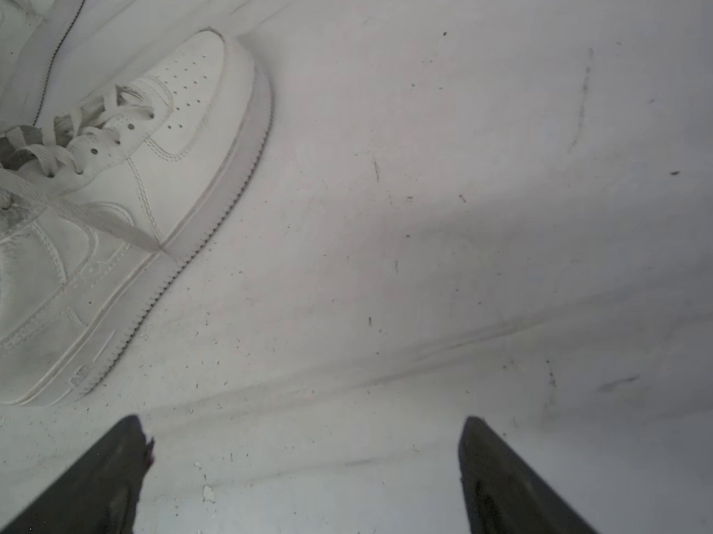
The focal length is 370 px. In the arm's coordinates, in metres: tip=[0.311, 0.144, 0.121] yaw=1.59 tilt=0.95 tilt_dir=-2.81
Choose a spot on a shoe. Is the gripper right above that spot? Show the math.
Shoe: at (131, 218)
Going straight down, the gripper lands at: (387, 423)
Error right in the picture: about -0.140 m
Error up in the picture: about 0.106 m
Picture right, in the arm's axes = (cos(yaw), sin(yaw)) = (cos(1.59), sin(1.59)) = (-0.019, 1.000)
Picture up, in the arm's axes = (-sin(yaw), cos(yaw)) = (-1.000, -0.019)
Move = error right * picture right + error up * picture up = -0.140 * (-0.019, 1.000) + 0.106 * (-1.000, -0.019) = (-0.103, -0.142) m
Goal = tip + move = (0.311, 0.144) + (-0.103, -0.142) = (0.208, 0.002) m
Distance to move = sqrt((-0.103)^2 + (-0.142)^2) = 0.175 m
Lined up (within 0.02 m)? 0.175 >= 0.02, so no
